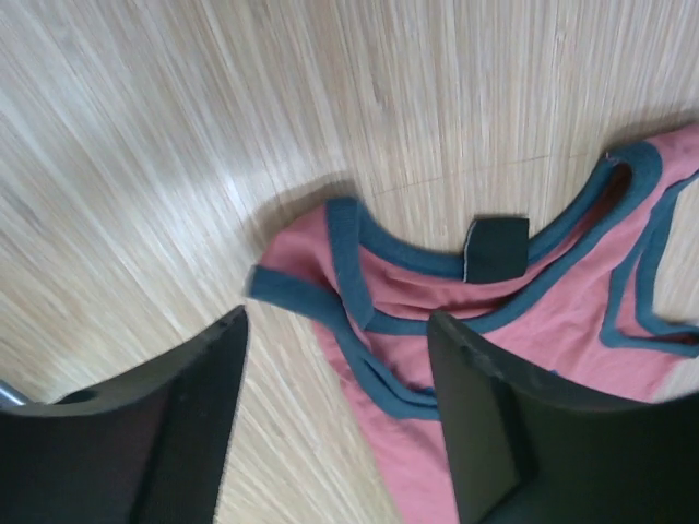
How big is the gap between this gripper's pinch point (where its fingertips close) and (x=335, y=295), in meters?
0.083

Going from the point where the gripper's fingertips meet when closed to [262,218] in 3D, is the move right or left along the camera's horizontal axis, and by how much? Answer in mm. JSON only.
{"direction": "left", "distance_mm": 42}

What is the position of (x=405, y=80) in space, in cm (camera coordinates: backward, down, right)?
(-19.4, -8.3, 2.5)

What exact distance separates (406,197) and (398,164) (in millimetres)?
21

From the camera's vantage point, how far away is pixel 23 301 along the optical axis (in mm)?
214

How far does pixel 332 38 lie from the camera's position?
175mm

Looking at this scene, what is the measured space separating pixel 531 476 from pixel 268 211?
17.6 cm

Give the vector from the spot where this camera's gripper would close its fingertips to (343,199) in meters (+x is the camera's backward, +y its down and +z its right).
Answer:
(-0.072, -0.052, 0.000)

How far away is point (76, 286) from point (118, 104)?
100 millimetres

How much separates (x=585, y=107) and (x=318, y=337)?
20.6 cm

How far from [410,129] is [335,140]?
0.037 meters

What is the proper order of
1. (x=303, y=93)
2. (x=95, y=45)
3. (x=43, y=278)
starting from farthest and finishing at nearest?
(x=43, y=278), (x=303, y=93), (x=95, y=45)

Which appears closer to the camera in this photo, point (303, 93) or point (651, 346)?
point (303, 93)

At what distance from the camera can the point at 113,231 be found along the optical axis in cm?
20.4

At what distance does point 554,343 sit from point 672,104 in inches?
7.95

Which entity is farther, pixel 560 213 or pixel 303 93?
pixel 560 213

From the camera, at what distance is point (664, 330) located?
1.282 feet

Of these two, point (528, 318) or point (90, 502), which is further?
point (528, 318)

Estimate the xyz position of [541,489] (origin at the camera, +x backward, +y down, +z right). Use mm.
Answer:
(-68, 36, 30)

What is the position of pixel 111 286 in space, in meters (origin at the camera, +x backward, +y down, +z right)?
(-0.222, 0.012, -0.124)

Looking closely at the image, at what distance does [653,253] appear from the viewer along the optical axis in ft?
1.005

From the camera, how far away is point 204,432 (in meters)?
0.102

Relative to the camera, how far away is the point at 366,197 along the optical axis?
0.746ft

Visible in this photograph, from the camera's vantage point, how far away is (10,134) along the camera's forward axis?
16.8 cm

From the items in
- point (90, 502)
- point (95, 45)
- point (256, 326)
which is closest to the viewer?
point (90, 502)

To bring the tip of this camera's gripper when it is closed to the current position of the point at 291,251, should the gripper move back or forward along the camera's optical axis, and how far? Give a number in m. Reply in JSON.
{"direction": "forward", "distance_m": 0.067}

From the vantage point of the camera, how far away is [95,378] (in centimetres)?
25.9
